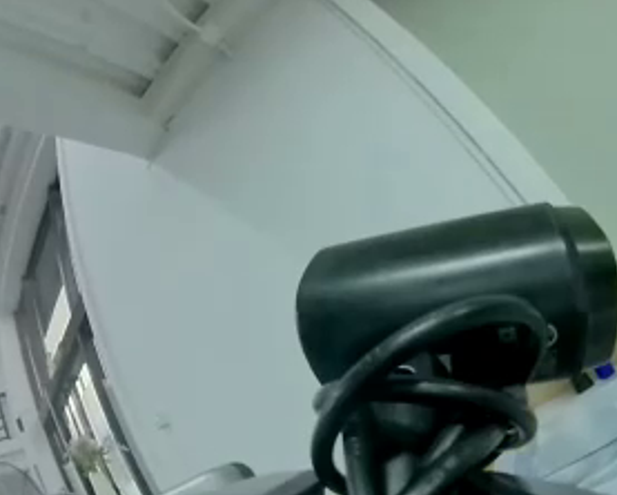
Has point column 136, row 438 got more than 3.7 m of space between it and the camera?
Nope
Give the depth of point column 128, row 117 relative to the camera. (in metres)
1.584 m
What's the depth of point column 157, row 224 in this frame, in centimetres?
168.6 cm
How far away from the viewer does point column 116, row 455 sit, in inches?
97.4 in
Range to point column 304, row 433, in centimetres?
109.3 cm
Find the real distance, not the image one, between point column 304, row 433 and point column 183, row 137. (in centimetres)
142.4 cm
